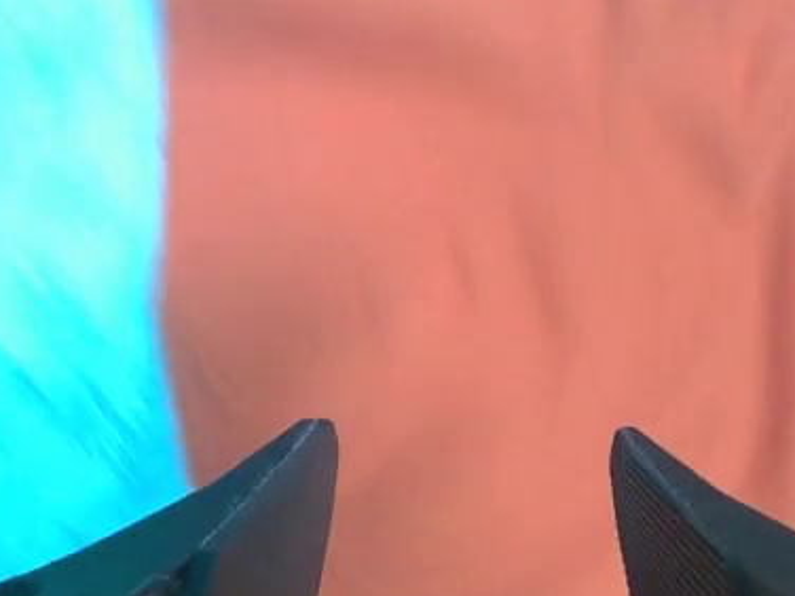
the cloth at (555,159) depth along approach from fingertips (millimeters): 119
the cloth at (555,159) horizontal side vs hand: right
